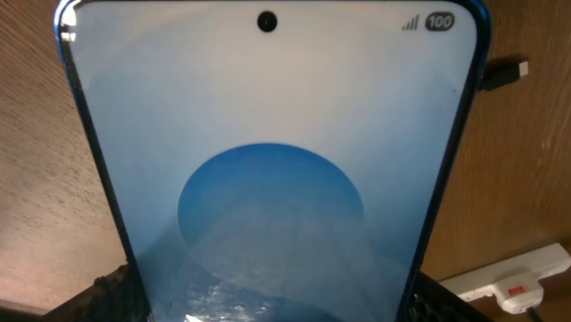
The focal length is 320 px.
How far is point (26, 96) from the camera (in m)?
0.151
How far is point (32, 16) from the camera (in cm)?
12.7
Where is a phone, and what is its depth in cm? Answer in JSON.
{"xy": [273, 104], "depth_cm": 6.1}
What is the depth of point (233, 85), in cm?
5.9
